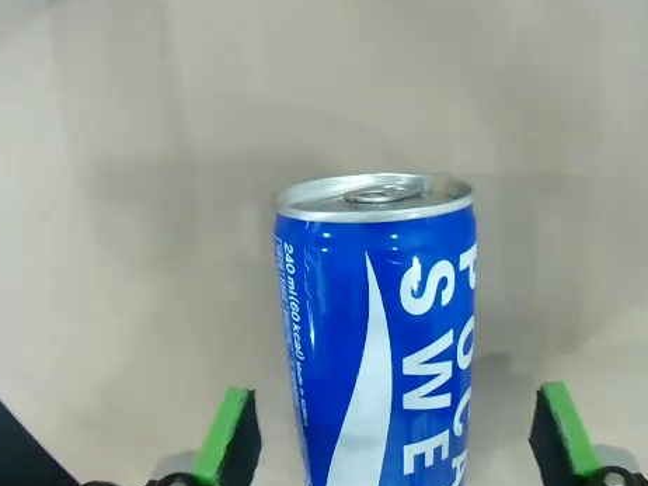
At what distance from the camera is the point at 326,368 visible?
0.387 ft

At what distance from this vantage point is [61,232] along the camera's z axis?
18.0 centimetres

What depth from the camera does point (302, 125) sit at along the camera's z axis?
0.148m

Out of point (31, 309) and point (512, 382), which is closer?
point (512, 382)

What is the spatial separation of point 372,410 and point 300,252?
42 millimetres

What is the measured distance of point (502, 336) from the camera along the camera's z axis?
0.500 ft

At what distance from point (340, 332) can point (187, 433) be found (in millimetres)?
117

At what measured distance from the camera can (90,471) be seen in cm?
22.3

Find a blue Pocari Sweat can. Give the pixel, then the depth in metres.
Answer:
[382, 371], 0.114 metres

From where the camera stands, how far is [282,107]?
147 mm

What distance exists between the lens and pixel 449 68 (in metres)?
0.133

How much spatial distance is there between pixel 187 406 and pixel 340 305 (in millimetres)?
110

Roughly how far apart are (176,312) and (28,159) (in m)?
0.085

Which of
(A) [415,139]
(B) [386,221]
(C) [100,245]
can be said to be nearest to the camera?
(B) [386,221]

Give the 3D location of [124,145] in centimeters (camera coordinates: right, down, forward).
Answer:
(-6.8, -3.3, 16.3)

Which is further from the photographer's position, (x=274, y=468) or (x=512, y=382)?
(x=274, y=468)

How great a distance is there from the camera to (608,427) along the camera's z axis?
15.3cm

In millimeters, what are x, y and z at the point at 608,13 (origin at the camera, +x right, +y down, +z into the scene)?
(79, -66, 118)
